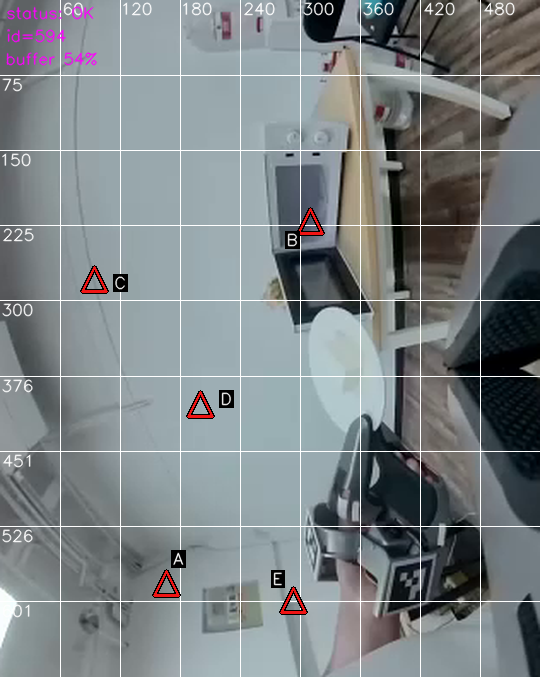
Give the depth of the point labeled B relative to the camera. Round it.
0.9 metres

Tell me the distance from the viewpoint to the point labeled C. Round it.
1.6 metres

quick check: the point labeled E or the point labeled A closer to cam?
The point labeled E

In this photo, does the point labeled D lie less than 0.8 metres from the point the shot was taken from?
No

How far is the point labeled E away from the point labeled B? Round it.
2.9 metres

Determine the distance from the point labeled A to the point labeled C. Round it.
2.9 metres

